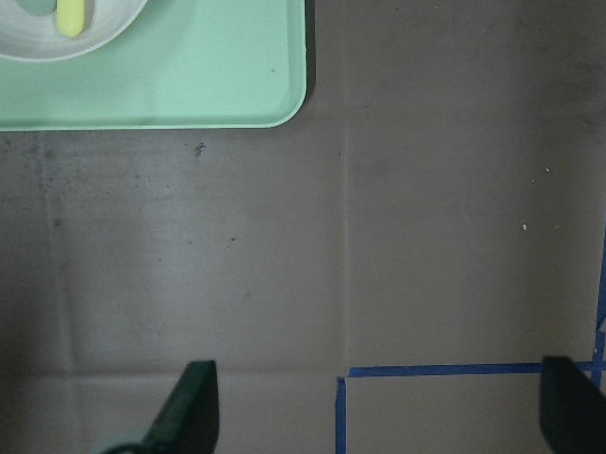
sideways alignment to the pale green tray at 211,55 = Left by 11.4 centimeters.
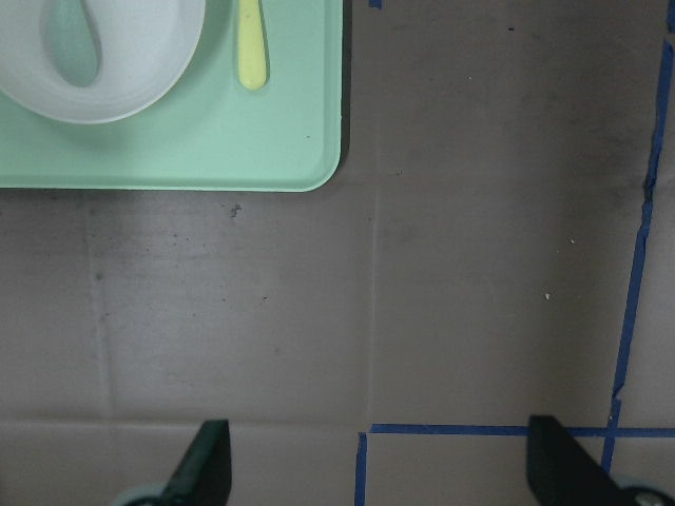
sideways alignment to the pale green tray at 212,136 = Left by 11.9 centimeters.
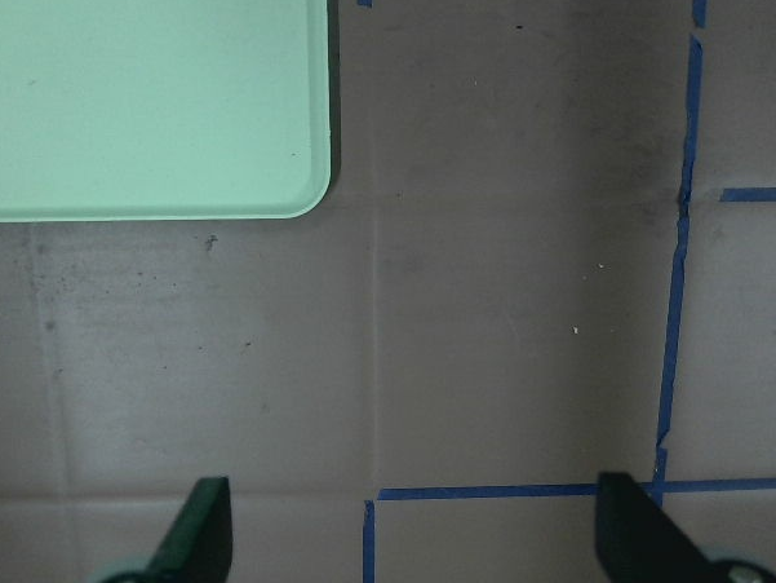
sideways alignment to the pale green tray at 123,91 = Left by 18.2 centimeters.
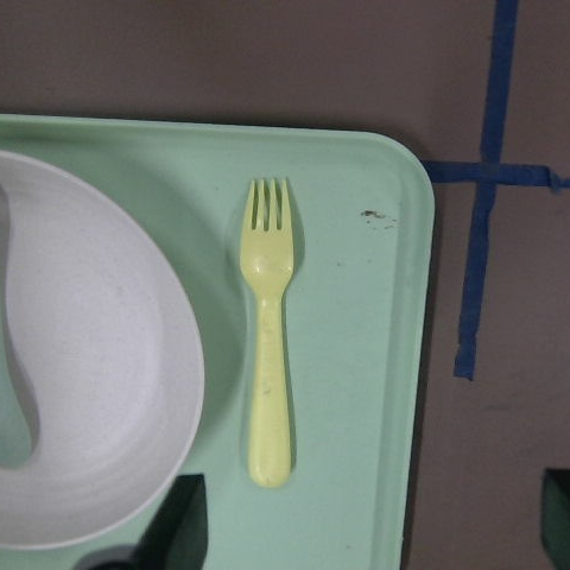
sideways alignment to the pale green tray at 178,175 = Left by 8.5 centimeters.
